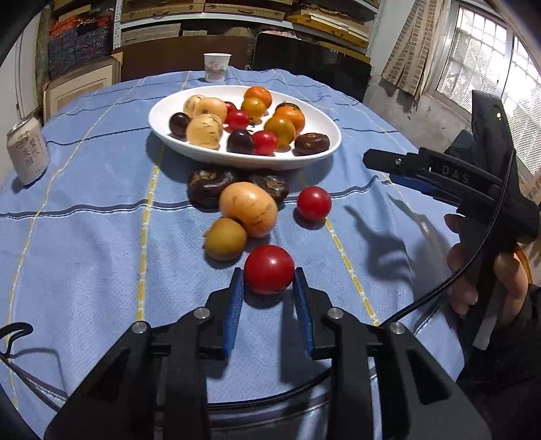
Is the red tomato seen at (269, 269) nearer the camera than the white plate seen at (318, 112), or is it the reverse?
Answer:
red tomato
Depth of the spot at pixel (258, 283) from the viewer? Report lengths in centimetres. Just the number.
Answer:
11.6
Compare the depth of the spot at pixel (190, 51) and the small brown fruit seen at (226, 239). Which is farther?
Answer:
spot at pixel (190, 51)
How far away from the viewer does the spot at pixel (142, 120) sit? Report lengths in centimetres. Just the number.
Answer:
26.4
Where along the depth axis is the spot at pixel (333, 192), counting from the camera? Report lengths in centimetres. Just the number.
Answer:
21.8
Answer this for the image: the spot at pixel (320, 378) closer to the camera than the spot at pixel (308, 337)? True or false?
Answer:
false
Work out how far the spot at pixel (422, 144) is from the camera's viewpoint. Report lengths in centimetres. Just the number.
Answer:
112.2
